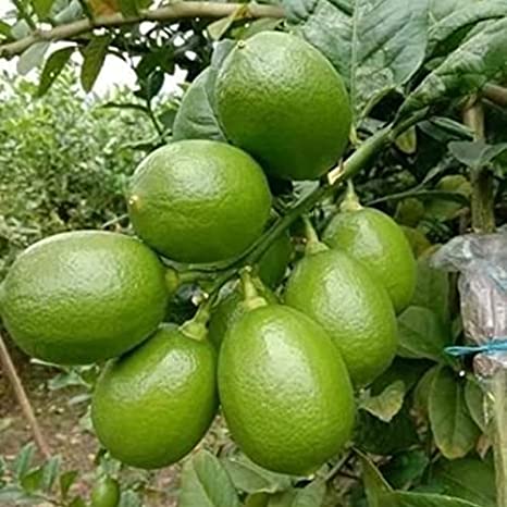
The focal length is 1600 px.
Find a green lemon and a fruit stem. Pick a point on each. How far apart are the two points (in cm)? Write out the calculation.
Green lemon: pixel (284, 390), depth ≈ 68.4 cm
Fruit stem: pixel (311, 237), depth ≈ 74.2 cm
Gap across the image ≈ 6.7 cm
Depth gap = 74.2 - 68.4 = 5.8 cm
Distance = √(gap across the image² + depth gap²) = √(6.7² + 5.8²) = 8.9 cm
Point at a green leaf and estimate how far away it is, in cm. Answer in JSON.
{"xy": [450, 416], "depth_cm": 93.3}
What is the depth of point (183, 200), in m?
0.69
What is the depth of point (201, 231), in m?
0.69
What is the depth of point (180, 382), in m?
0.69
